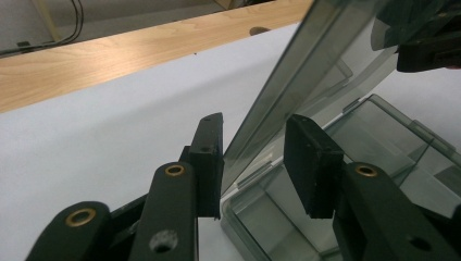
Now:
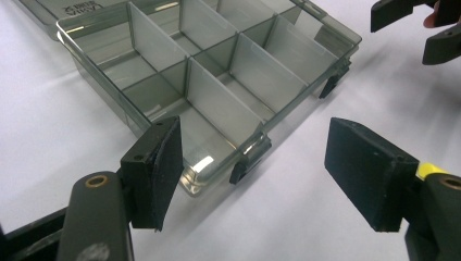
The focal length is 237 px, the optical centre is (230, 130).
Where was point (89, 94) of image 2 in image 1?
[231, 252]
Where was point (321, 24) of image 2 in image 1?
[450, 162]
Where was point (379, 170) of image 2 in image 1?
on the gripper
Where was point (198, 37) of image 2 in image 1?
hidden
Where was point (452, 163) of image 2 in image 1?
out of view
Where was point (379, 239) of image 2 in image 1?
out of view
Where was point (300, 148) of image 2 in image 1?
out of view
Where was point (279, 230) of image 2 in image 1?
out of view
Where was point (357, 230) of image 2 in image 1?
out of view
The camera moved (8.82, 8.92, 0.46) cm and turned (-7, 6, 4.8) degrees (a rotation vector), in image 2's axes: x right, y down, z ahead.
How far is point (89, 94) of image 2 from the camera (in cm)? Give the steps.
In image 1: (231, 252)
Lens distortion: small
With the camera's turn undone = (231, 252) rotated by (7, -6, -4.8) degrees = (215, 218)
Disparity in x = 215 - 89 = 126 px
Pixels from centre = 215 - 230 = -15 px
Depth = (focal length * move right - pixels from centre * move ahead) / disparity = (237 * 8.82 - (-15) * 0.46) / 126 = (2090.34 - (-6.9)) / 126 = 2097.24 / 126 = 16.6 cm
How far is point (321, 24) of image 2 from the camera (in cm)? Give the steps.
In image 1: (450, 162)
Lens distortion: small
With the camera's turn undone = (450, 162) rotated by (7, -6, -4.8) degrees = (408, 116)
Disparity in y = 116 - 24 = 92 px
Pixels from centre = 116 - 130 = -14 px
Depth = (focal length * move down - pixels from centre * move ahead) / disparity = (237 * 8.92 - (-14) * 0.46) / 92 = (2114.04 - (-6.44)) / 92 = 2120.48 / 92 = 23.0 cm
